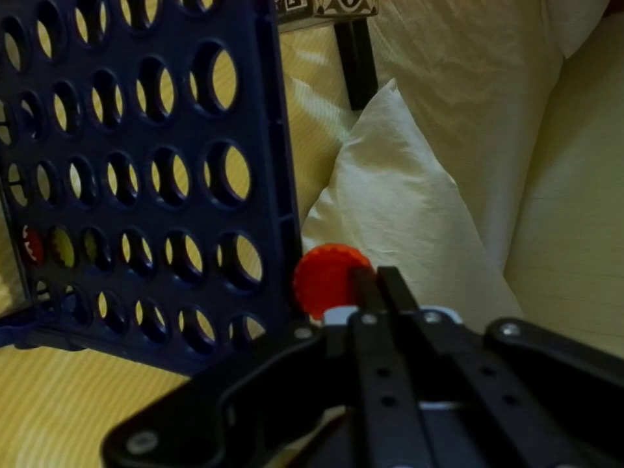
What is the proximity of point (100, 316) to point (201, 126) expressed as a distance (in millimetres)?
134

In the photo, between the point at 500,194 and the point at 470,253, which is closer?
the point at 470,253

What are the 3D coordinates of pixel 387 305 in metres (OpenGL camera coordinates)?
(0.022, -0.021, -0.141)

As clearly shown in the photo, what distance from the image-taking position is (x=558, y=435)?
78 millimetres

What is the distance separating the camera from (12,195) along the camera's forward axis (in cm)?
27.1

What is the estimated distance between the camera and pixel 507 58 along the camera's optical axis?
1.152m

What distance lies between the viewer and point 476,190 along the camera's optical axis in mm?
1067

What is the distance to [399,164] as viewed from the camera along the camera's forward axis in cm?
53.9

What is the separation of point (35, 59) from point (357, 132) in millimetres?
399

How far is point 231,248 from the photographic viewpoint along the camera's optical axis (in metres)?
0.195

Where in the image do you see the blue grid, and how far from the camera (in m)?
(139,136), 0.200 m

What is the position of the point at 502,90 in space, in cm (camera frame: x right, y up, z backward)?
(44.4, 33.7, -113.9)

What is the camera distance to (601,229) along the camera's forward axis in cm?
124.9

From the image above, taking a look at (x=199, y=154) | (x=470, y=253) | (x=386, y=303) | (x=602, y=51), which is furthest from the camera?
(x=602, y=51)

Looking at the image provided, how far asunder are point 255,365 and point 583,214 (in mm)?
1387

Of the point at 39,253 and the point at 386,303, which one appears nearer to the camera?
the point at 386,303

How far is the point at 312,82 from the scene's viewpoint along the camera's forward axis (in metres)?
0.576

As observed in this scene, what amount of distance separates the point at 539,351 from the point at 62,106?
0.748ft
